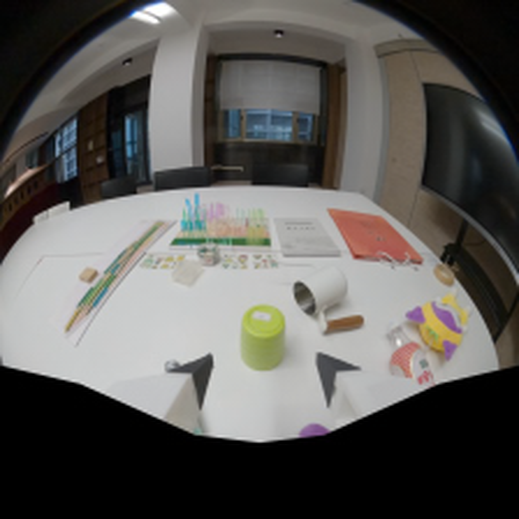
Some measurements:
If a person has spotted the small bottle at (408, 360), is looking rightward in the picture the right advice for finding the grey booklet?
No.
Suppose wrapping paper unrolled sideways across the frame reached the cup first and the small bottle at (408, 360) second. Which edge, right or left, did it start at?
Left.
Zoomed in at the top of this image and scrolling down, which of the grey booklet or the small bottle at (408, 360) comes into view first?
The grey booklet.
